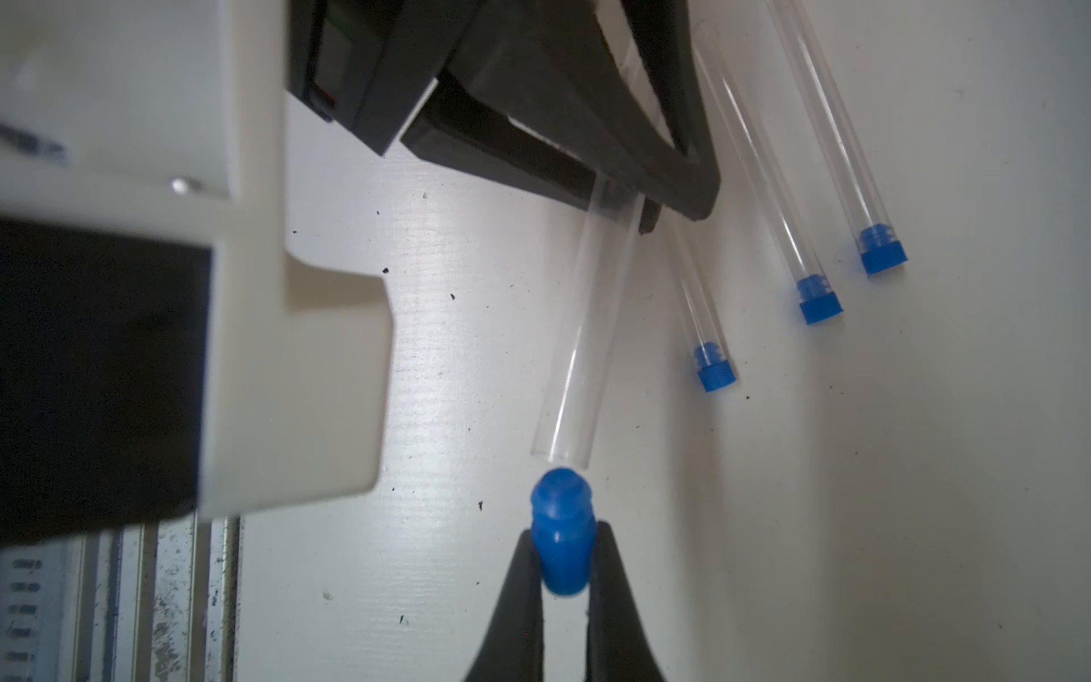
**Question:** What is the true 3D distance from the white table at (886, 472) to the blue stopper at (561, 519)? (Unit: m) Number only.
**Answer:** 0.20

**Question:** distance camera the blue stopper at (561, 519)
(Unit: m) Number only.
**Answer:** 0.08

**Question:** How far away from the viewer does the white table at (886, 472) sit? (Unit: m) Number only.
**Answer:** 0.19

